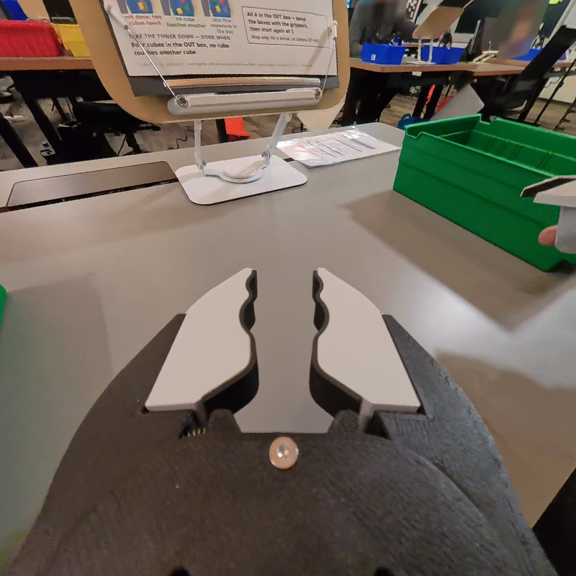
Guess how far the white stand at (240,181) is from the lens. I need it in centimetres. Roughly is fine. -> Estimated at 45 cm.
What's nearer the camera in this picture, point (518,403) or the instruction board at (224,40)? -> Point (518,403), by the look of it.
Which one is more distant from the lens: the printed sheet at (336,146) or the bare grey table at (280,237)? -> The printed sheet is the farther one.
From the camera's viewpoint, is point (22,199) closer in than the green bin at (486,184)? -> No.
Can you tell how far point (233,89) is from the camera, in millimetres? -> Roughly 311 mm from the viewpoint.
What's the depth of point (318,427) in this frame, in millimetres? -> Around 183 mm.
